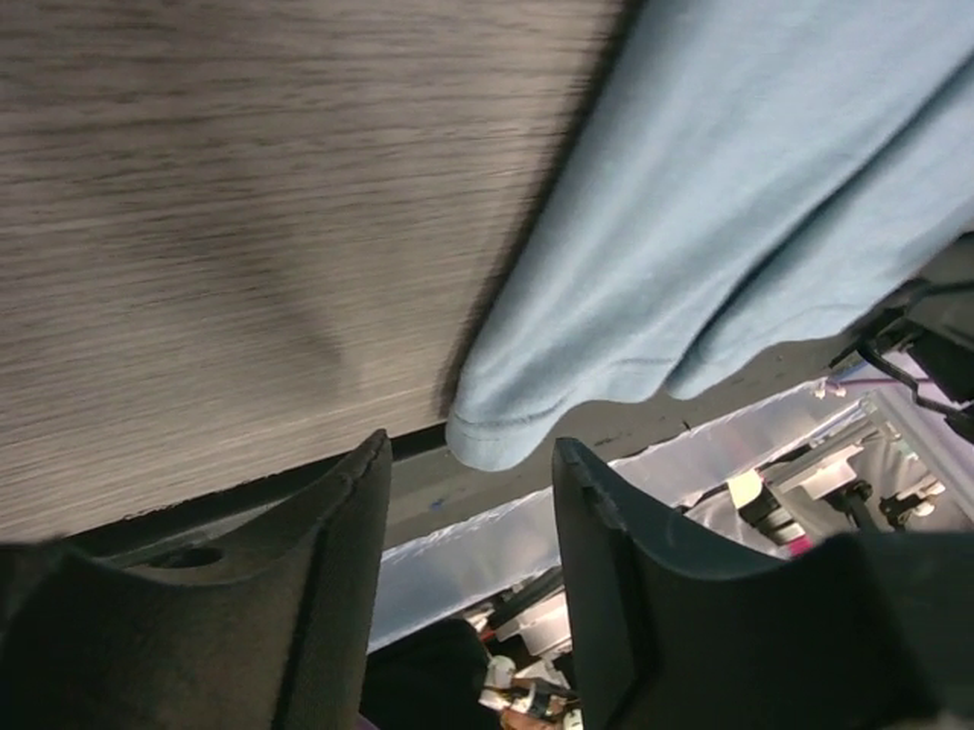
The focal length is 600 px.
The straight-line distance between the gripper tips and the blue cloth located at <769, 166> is 10 centimeters.
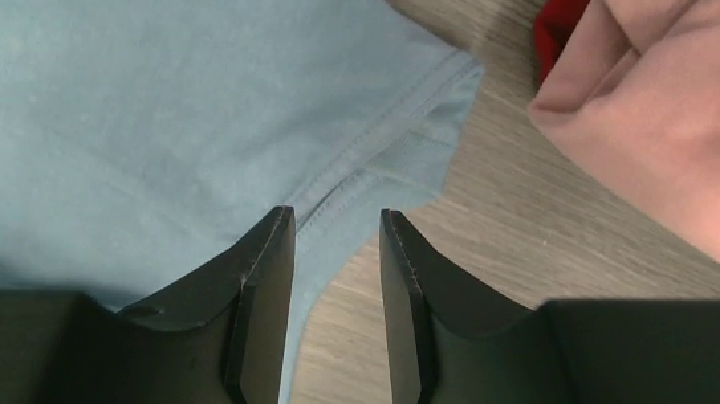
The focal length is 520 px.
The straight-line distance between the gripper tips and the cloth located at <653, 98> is 9 centimeters.
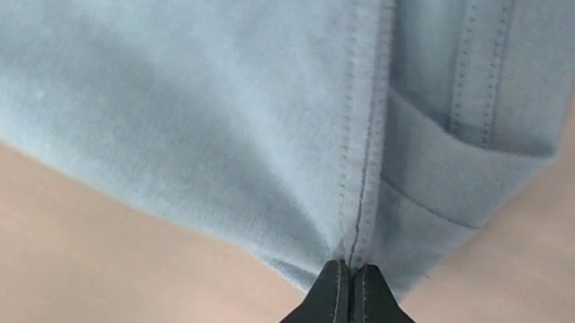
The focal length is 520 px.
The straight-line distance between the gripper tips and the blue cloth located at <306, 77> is 6 centimeters.
